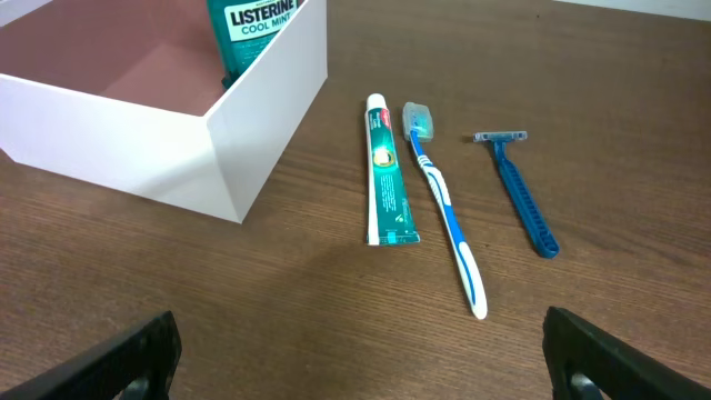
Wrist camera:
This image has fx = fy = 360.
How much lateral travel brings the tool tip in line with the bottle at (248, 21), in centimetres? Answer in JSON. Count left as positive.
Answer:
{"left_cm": 7.6}
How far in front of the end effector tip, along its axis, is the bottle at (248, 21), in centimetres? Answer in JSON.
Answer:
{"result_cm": 21.3}
